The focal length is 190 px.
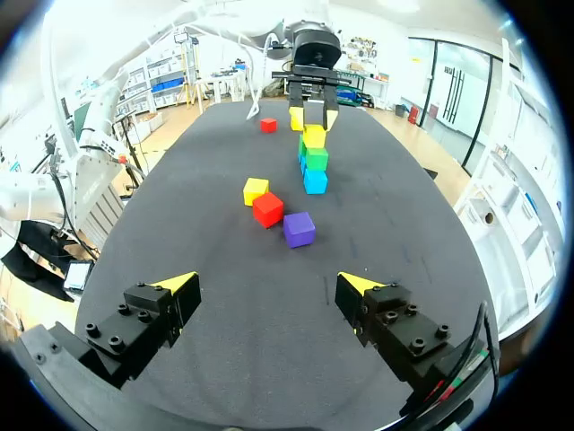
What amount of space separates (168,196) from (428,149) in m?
3.59

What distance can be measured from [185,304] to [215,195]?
0.767ft

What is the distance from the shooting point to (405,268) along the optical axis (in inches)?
7.97

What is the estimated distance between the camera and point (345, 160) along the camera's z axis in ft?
1.25

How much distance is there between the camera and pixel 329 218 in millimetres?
266

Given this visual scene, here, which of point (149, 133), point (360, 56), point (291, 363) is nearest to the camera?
point (291, 363)

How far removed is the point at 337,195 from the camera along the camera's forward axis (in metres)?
0.30

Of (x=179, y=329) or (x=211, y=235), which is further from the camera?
(x=211, y=235)

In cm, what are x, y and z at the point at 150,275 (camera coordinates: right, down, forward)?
(-15.9, 8.5, 19.4)

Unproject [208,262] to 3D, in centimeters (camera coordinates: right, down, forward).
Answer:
(-8.0, 6.5, 21.5)

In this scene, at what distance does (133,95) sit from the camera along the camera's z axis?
6.918 ft

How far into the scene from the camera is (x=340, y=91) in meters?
3.40

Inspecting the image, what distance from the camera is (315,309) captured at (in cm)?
17.7

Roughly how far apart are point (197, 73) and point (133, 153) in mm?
3456

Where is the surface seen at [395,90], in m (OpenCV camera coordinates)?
(3.129, -3.090, 3.457)

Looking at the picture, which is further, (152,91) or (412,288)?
(152,91)

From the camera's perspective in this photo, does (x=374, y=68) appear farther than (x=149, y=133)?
Yes

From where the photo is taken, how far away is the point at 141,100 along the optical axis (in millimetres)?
3271

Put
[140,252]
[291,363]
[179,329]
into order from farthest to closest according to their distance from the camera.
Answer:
[140,252] > [291,363] > [179,329]

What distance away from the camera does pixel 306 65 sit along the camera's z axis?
237mm

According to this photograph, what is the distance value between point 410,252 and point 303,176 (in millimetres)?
221

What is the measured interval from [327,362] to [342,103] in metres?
4.28

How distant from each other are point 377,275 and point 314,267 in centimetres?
8.3
